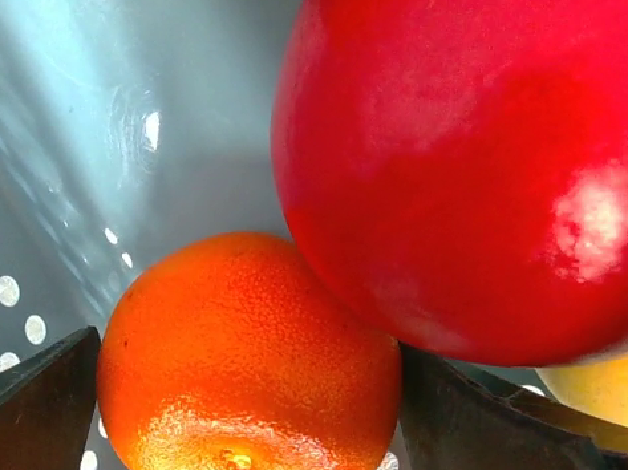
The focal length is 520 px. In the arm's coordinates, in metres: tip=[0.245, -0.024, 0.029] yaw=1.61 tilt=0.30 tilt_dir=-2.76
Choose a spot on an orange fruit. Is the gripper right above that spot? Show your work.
Orange fruit: at (251, 394)
Spot straight below the gripper: (243, 335)
Gap right in the image ≈ 0.006 m
Gap up in the image ≈ 0.018 m, ignoring height (the point only appears below the landing spot because of the viewpoint)
Image right, in the arm's axes = (cos(yaw), sin(yaw)) = (cos(1.61), sin(1.61)) = (-0.039, 0.999)
Image up, in the arm's axes = (-sin(yaw), cos(yaw)) = (-0.999, -0.039)
Move = gap right × image right + gap up × image up = 0.006 × (-0.039, 0.999) + 0.018 × (-0.999, -0.039) = (-0.018, 0.005) m
Target = tip + move = (0.245, -0.024) + (-0.018, 0.005) = (0.227, -0.019) m
Distance to move = √((-0.018)² + 0.005²) = 0.019 m
Lined up (within 0.02 m)? 0.019 < 0.02, so yes
